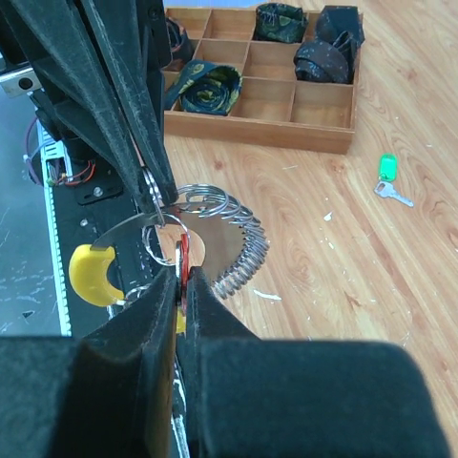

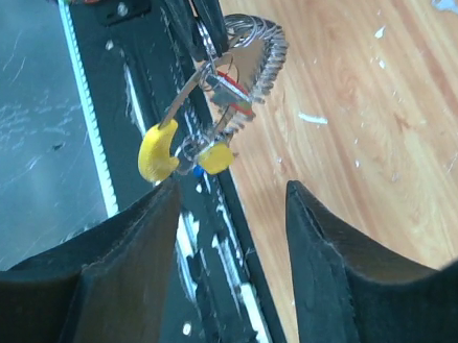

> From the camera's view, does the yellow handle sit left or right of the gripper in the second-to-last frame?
left
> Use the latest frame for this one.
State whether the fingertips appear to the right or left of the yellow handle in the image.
right
